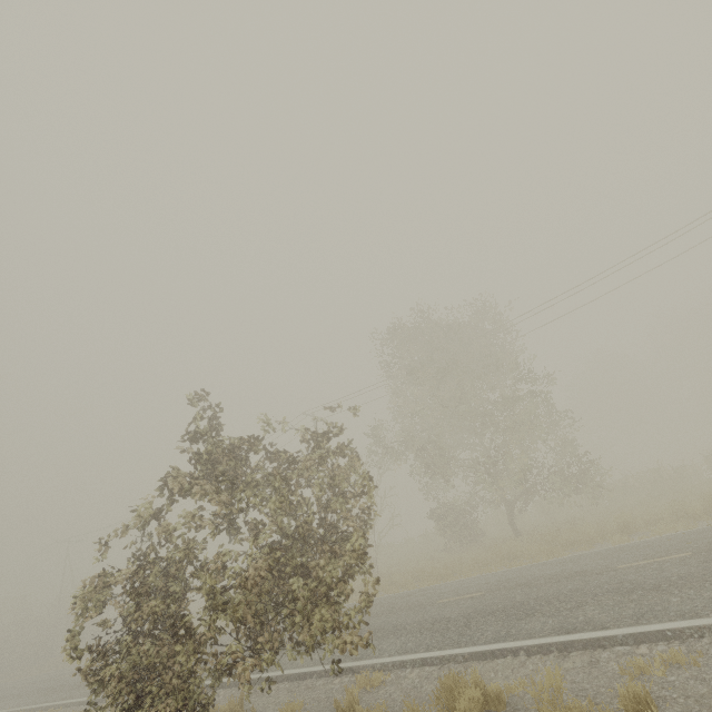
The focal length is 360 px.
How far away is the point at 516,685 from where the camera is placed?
5.34 meters

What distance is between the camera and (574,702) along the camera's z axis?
4.31 m

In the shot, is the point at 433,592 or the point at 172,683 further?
the point at 433,592

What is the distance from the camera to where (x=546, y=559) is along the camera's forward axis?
13102mm

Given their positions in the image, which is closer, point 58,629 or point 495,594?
point 495,594

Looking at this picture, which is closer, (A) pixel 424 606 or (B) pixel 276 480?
(B) pixel 276 480

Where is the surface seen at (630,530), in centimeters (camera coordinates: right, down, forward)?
(1018, 646, 1321)

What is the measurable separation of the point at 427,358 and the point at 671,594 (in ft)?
46.8

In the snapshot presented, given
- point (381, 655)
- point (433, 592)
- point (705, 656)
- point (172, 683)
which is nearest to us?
point (705, 656)

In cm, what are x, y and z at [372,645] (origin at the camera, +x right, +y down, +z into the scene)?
(27, 482, 592)

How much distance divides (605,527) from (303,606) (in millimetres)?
13751

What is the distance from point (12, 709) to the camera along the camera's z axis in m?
15.9

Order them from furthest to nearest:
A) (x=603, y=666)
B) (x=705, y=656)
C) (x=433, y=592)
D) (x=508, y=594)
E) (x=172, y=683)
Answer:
(x=433, y=592) → (x=508, y=594) → (x=172, y=683) → (x=603, y=666) → (x=705, y=656)

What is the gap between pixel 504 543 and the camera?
1764 centimetres

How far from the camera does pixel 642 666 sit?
15.5ft

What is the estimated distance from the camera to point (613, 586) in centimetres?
745

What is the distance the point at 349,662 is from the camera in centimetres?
820

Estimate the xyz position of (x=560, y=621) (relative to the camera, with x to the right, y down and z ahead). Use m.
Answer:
(3.85, 5.00, 6.71)

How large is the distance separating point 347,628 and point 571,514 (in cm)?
2200
